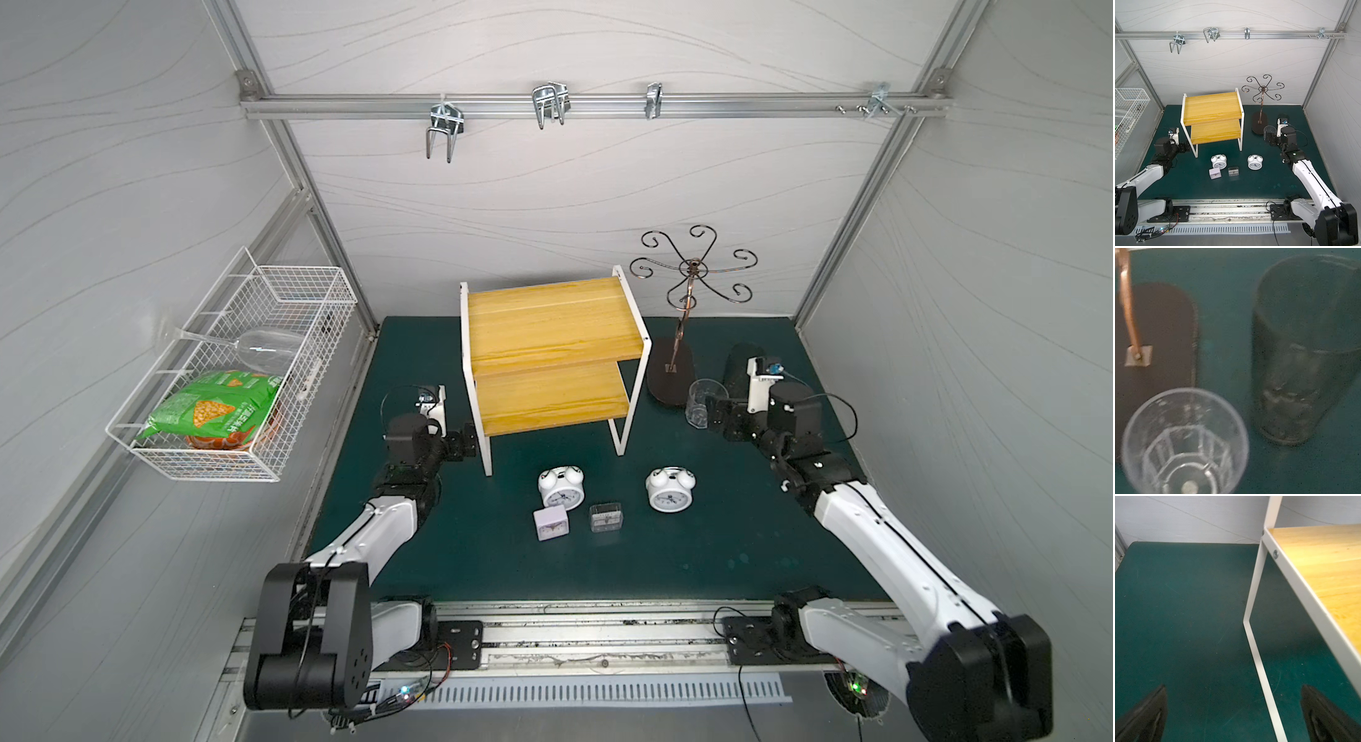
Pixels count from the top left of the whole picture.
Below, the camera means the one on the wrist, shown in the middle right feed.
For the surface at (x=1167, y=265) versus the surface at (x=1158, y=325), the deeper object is the surface at (x=1167, y=265).
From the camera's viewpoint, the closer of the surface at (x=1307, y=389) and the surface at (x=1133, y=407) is the surface at (x=1307, y=389).
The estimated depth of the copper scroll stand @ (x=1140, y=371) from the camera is 349 mm.
